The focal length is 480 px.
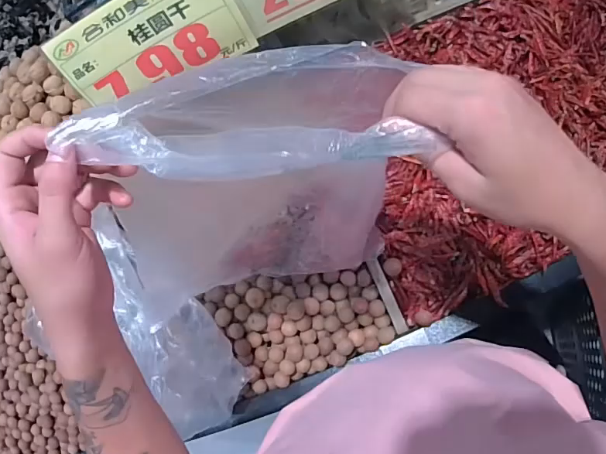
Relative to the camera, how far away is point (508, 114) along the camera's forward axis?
0.221m

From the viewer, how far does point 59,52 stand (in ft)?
1.482

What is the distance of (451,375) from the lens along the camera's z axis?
14.98 inches

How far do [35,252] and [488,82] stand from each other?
0.843 feet

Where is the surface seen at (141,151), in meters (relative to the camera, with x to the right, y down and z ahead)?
(-0.087, -0.042, 0.246)

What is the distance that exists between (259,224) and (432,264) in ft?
0.835

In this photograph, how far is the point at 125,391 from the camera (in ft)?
0.984

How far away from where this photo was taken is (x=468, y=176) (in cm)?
23.9

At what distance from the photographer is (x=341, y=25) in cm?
64.3

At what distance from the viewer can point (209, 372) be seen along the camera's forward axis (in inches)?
22.00

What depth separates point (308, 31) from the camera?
64.9 cm

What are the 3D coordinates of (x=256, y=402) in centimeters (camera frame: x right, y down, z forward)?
(-5.8, 23.3, 59.6)

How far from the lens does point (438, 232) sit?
0.580 meters

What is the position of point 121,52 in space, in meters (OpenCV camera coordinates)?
(-0.201, -0.200, 0.482)
